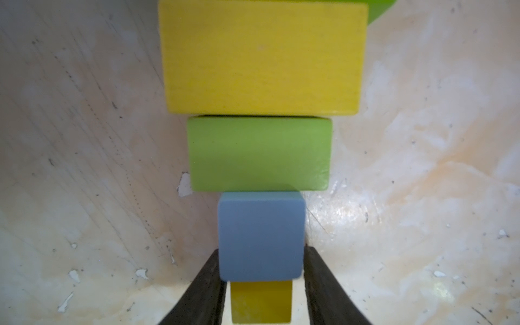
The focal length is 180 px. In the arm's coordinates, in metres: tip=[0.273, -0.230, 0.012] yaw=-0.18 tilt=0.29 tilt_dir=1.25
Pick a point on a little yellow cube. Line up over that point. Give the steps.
Little yellow cube: at (262, 301)
Where the gripper would land: (262, 258)
Error right in the image ≈ -0.001 m
Error up in the image ≈ -0.001 m
Image right, in the arm's axes = (cos(yaw), sin(yaw)) = (cos(-0.18), sin(-0.18)) = (0.984, -0.179)
Image up, in the arm's axes = (-sin(yaw), cos(yaw)) = (0.179, 0.984)
Move = error right · image right + error up · image up = -0.001 · (0.984, -0.179) + (-0.001) · (0.179, 0.984) = (-0.001, -0.001) m
Goal = tip + move = (0.273, -0.230) + (-0.001, -0.001) = (0.272, -0.231) m
Distance to move = √((-0.001)² + (-0.001)²) = 0.001 m
Lined up before moving (within 0.02 m)? 0.001 < 0.02, so yes
